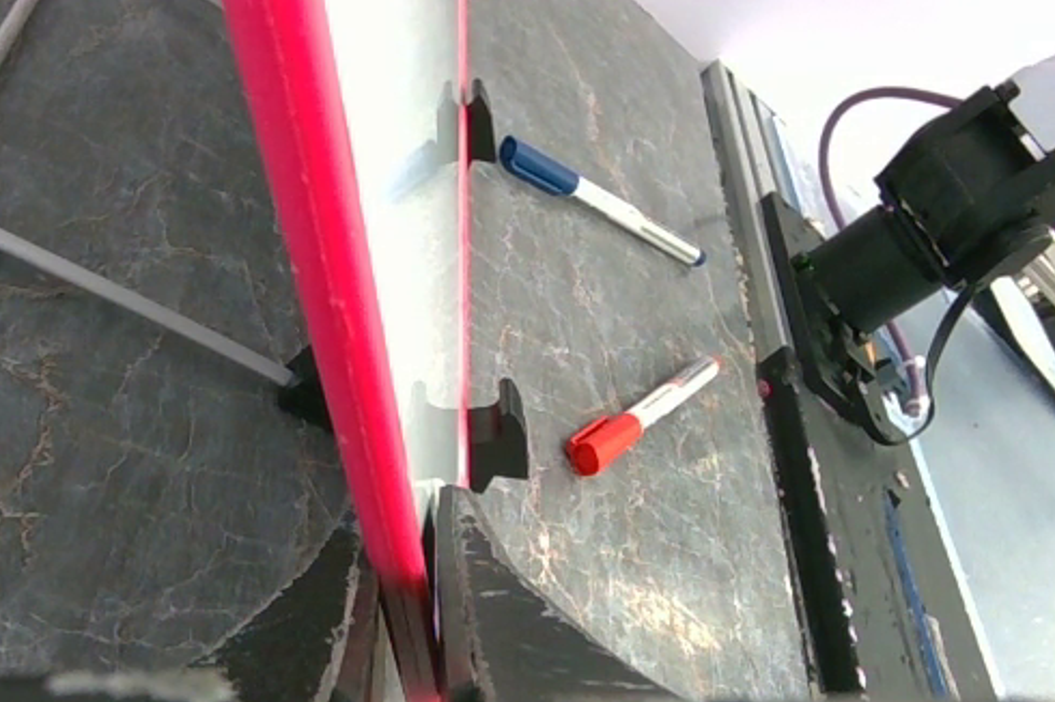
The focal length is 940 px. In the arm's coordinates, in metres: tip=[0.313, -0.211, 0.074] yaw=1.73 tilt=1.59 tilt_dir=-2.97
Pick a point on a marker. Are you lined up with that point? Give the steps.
Marker: at (528, 164)
Spot straight below the gripper: (218, 665)
Offset right in the picture ≈ 0.108 m
Offset up in the picture ≈ 0.259 m
Picture right, in the arm's axes = (cos(yaw), sin(yaw)) = (cos(1.73), sin(1.73)) = (-0.159, 0.987)
Picture up, in the arm's axes = (-sin(yaw), cos(yaw)) = (-0.987, -0.159)
Move = offset right * picture right + offset up * picture up = 0.108 * (-0.159, 0.987) + 0.259 * (-0.987, -0.159) = (-0.273, 0.065) m
Goal = tip + move = (0.313, -0.211) + (-0.273, 0.065) = (0.040, -0.146) m
Length of the move = sqrt((-0.273)^2 + 0.065^2) = 0.281 m
Lined up (within 0.02 m)? 0.281 >= 0.02, so no
